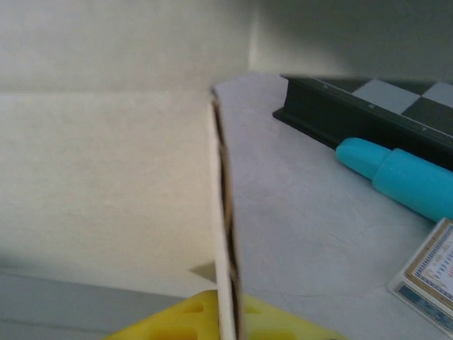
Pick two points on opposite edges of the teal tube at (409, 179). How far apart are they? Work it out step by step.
Real span ≈ 3.2 cm
Endpoints: (399, 202), (419, 158)
Apparent span = sqrt((419 - 399)^2 + (202 - 158)^2) = 48 px
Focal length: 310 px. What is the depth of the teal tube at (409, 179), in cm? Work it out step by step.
Distance from the camera = focal length * real span / apparent span = 310 * 3.2 / 48 = 20.7 cm
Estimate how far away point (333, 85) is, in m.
0.254
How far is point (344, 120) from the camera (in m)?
0.244
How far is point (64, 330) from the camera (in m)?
0.154
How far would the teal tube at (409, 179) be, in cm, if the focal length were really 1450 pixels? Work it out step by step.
Distance from the camera = focal length * real span / apparent span = 1450 * 3.2 / 48 = 96.7 cm
